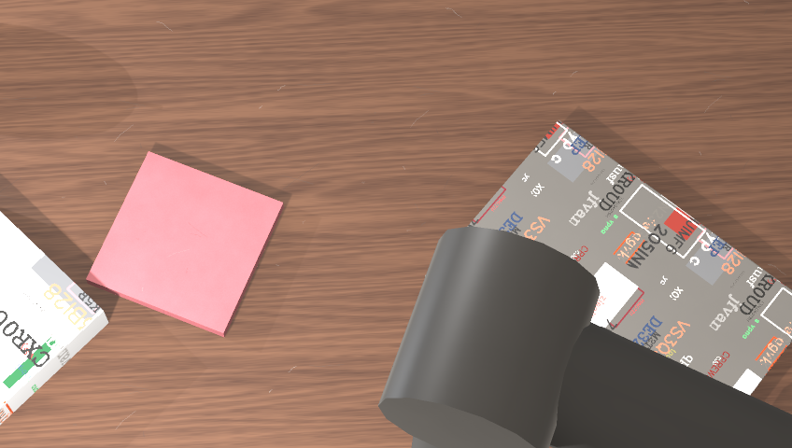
Nearer to camera: the spot at (592, 250), or the spot at (570, 410)?
the spot at (570, 410)

Checking: how far is the tile at (185, 244) from my camera right now? Answer in metres.
1.40 m

Is the spot at (685, 271) or is the spot at (608, 425) the farther one from the camera?
the spot at (685, 271)

How much distance separates the camera from the spot at (346, 27)? Answer in metres.
1.47 m

